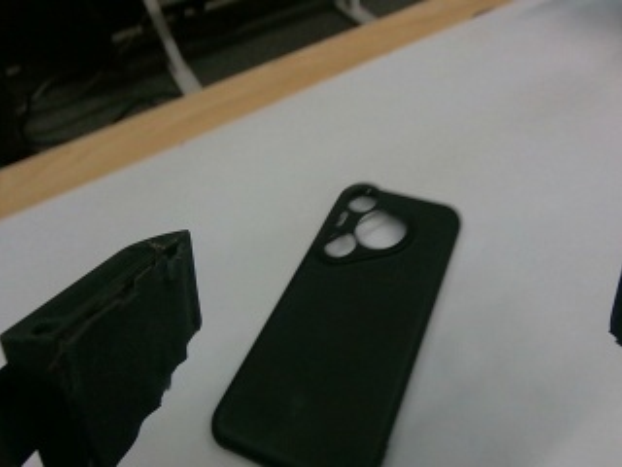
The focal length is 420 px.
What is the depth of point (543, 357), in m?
0.202
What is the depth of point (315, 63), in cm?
42.1
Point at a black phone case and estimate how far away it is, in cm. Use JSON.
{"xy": [343, 329], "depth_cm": 20.8}
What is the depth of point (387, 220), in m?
0.250
